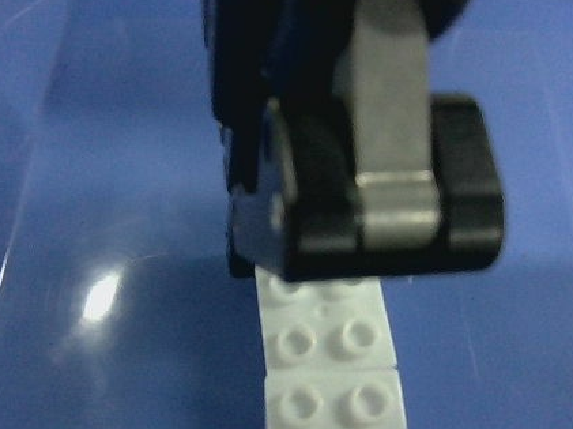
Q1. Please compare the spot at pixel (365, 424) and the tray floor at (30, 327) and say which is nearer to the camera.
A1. spot at pixel (365, 424)

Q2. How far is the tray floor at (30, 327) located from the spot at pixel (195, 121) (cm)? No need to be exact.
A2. 8

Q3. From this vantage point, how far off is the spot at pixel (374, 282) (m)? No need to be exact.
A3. 0.16

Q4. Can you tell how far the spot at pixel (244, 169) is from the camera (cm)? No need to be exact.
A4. 12

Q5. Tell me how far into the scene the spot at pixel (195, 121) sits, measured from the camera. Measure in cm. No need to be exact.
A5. 21

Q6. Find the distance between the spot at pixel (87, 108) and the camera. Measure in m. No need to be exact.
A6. 0.22

